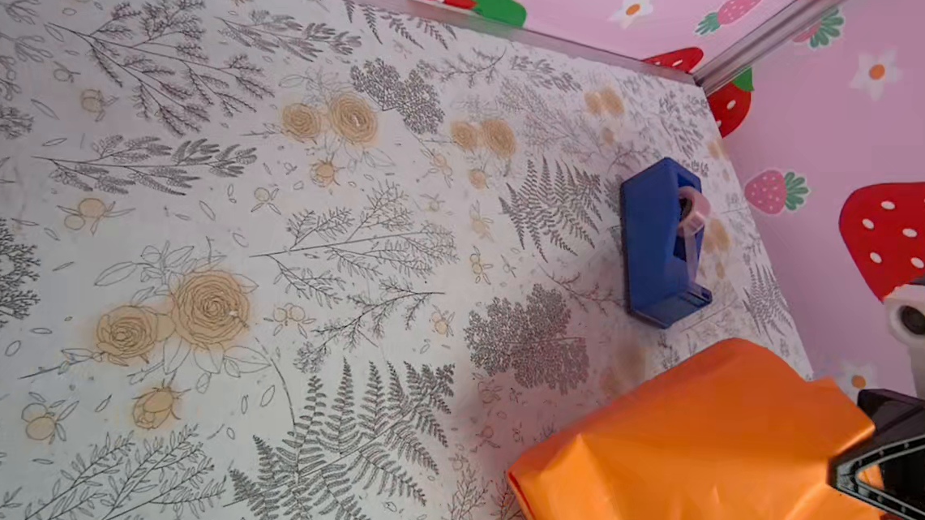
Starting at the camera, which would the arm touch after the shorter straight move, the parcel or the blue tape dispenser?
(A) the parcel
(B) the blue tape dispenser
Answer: A
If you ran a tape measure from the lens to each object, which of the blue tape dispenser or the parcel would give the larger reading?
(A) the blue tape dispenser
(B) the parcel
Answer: A
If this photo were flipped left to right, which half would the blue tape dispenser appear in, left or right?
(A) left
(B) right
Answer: A
